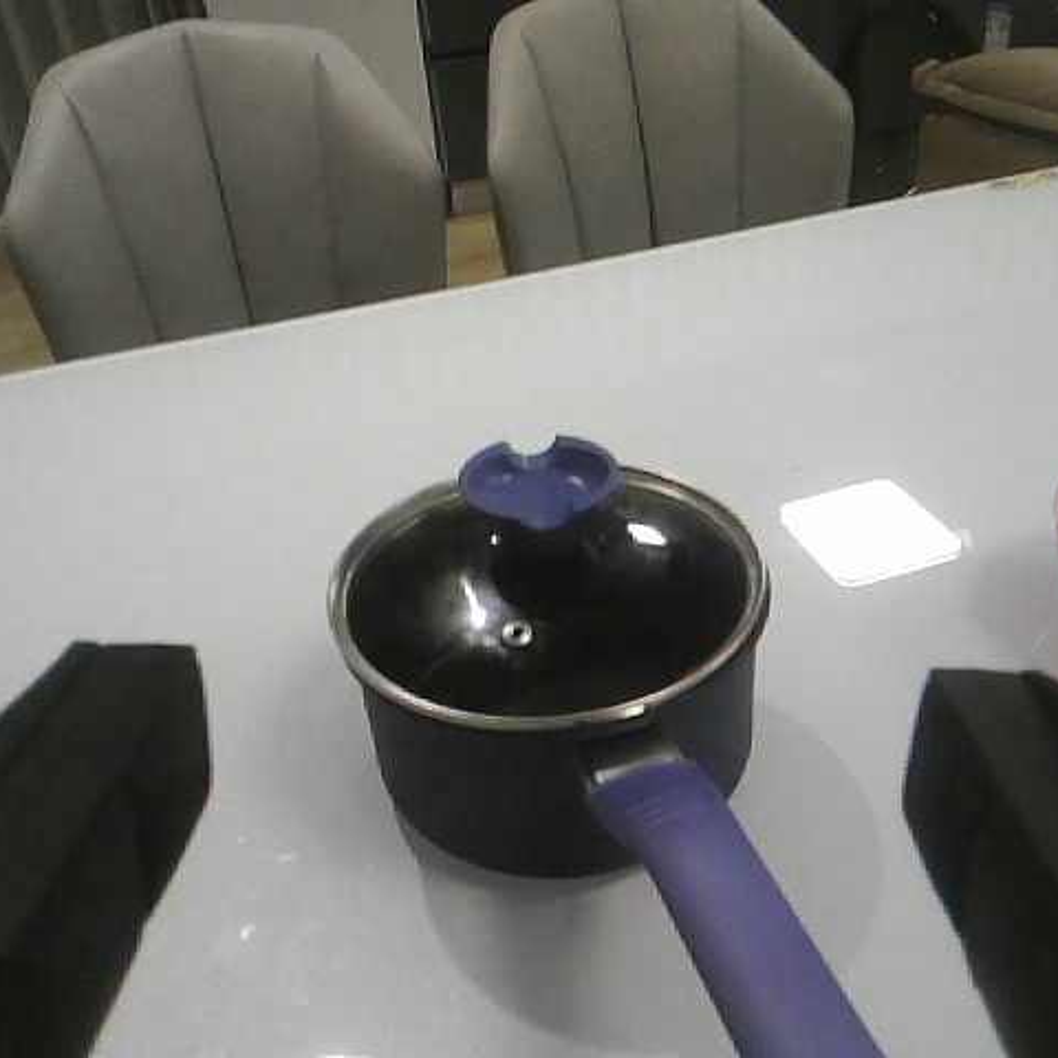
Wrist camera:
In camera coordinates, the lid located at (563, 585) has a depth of 40 cm.
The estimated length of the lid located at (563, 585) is 17 cm.
